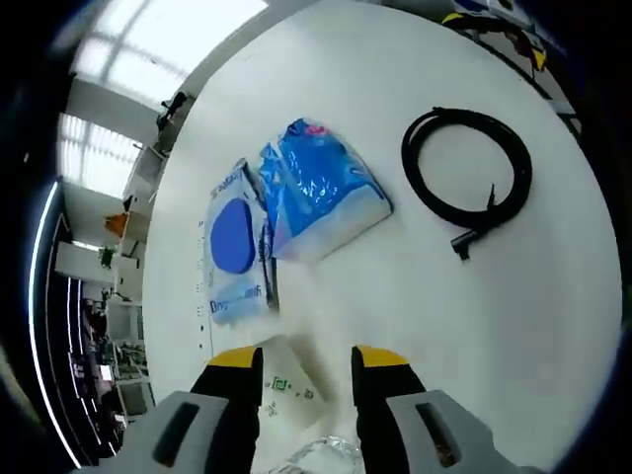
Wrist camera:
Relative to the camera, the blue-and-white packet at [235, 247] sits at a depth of 26 centimeters.
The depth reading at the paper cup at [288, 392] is 14 centimeters.
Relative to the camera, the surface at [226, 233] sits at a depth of 28 centimeters.
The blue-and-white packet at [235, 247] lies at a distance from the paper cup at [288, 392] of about 19 centimeters.
